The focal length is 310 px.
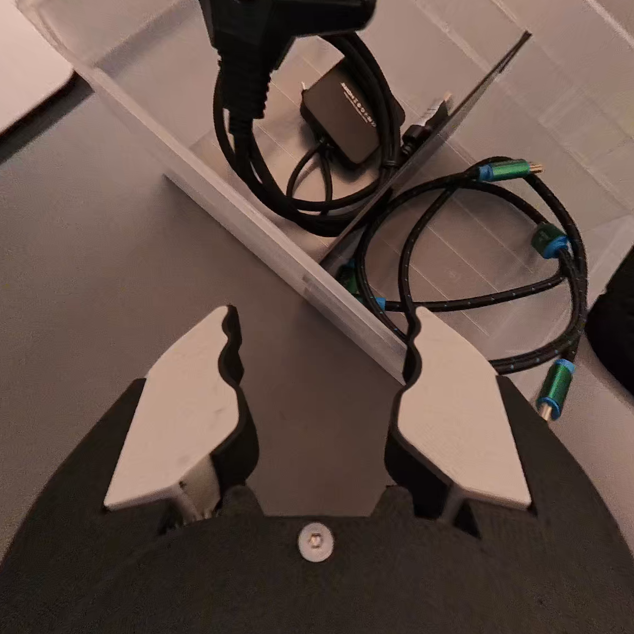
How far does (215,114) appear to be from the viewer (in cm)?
19.2

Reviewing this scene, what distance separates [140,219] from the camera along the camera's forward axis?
0.709ft

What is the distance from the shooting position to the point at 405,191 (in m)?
0.23

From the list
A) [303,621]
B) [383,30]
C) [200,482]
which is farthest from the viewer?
[383,30]

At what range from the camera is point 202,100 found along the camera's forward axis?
235mm

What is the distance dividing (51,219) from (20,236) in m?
0.02

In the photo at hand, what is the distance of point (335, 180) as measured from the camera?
9.47 inches

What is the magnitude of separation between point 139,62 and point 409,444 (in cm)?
30.7

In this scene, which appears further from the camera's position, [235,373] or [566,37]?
[566,37]

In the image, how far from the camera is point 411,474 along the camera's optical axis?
68 millimetres

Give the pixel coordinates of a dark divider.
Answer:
(454, 110)

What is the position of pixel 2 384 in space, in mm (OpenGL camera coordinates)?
(-190, -42, -190)

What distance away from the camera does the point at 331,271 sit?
0.22 m

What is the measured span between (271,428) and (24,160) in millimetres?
241

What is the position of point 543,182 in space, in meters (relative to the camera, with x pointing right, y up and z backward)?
(0.170, 0.101, -0.229)

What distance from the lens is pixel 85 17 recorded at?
135mm

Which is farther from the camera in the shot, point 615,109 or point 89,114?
point 89,114

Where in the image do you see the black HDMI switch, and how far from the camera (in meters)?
(345, 122), 0.225 meters

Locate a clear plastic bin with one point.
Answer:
[237,205]

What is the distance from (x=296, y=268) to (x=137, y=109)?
0.278ft
